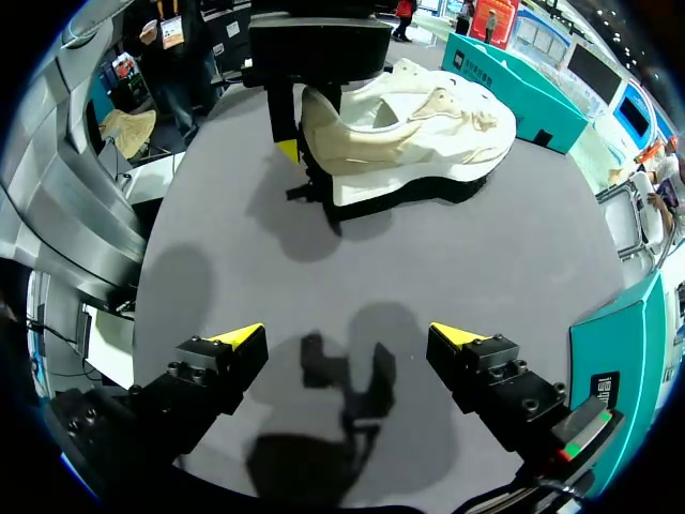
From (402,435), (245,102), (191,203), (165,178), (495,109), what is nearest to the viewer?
(402,435)

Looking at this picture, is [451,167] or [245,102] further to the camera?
[245,102]

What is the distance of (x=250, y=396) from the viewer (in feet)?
0.57

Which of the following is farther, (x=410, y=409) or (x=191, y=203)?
(x=191, y=203)

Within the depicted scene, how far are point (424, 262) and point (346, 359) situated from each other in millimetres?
130

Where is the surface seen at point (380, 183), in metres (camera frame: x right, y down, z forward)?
(0.033, -0.062, 0.216)

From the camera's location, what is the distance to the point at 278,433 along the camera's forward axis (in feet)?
0.52

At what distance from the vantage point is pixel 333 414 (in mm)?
172

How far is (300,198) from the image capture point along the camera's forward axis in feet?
0.89

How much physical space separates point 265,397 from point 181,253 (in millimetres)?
205

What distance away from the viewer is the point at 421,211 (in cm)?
26.6

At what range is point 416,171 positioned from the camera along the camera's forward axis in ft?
0.70

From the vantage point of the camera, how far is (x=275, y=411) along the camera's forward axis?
17.1cm

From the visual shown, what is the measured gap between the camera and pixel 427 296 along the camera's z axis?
0.22 m

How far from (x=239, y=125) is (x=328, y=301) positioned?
355 mm

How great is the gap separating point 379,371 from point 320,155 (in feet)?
0.68

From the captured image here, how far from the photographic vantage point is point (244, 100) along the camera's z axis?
0.39m

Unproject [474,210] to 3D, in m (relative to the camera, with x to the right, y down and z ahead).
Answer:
(0.172, -0.049, 0.270)

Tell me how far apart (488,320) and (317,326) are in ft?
0.62

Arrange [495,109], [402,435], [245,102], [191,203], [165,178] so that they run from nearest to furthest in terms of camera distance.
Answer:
[402,435] < [495,109] < [191,203] < [245,102] < [165,178]

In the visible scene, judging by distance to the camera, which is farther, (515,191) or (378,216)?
(515,191)

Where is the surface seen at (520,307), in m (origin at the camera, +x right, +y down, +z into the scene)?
(0.215, 0.076, 0.213)

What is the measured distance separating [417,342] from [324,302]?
0.334ft
